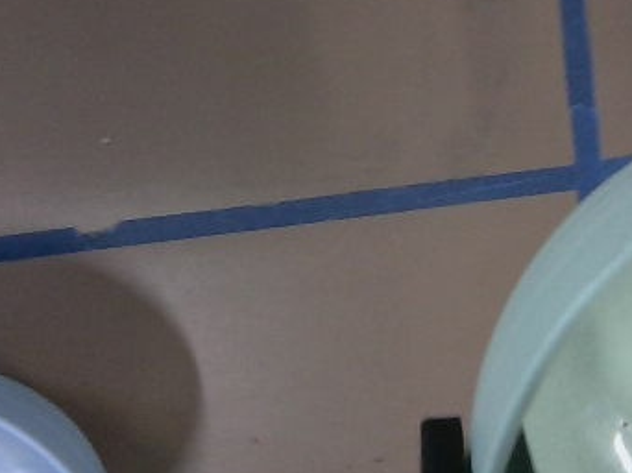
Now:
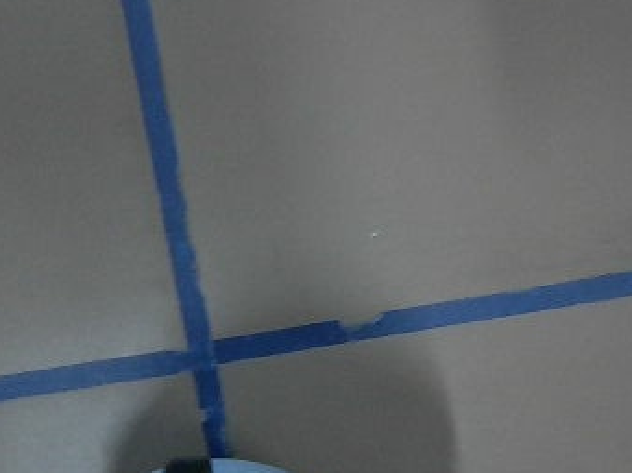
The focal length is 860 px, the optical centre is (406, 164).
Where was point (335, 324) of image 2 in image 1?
[70, 231]
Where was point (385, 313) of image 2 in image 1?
[123, 222]
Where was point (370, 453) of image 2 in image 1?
[113, 363]
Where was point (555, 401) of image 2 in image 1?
[303, 317]
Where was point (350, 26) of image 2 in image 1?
out of view
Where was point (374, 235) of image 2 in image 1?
[107, 142]
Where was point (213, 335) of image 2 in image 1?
out of view
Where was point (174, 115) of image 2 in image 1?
out of view
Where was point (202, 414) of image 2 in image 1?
out of view
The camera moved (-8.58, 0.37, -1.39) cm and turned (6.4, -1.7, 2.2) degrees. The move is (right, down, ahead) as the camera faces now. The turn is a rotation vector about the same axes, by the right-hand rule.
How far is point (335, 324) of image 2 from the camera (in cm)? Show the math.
Same point in image 1: (70, 231)
Lens distortion: small
With the camera's turn undone = (70, 231) rotated by (-6.4, 1.7, -2.2) degrees = (99, 340)
Disparity in x = 99 − 335 = -236 px
Pixels from centre = 99 − 406 = -307 px
Depth = (focal length × move right − pixels from centre × move ahead) / disparity = (860 × (-8.58) − (-307) × (-1.39)) / (-236) = (-7378.8 − 426.73) / (-236) = -7805.53 / (-236) = 33.1 cm
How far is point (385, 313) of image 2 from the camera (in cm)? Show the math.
Same point in image 1: (123, 222)
Lens distortion: small
With the camera's turn undone = (123, 222) rotated by (-6.4, 1.7, -2.2) degrees = (151, 329)
Disparity in x = 151 − 385 = -234 px
Pixels from centre = 151 − 406 = -255 px
Depth = (focal length × move right − pixels from centre × move ahead) / disparity = (860 × (-8.58) − (-255) × (-1.39)) / (-234) = (-7378.8 − 354.45) / (-234) = -7733.25 / (-234) = 33.0 cm
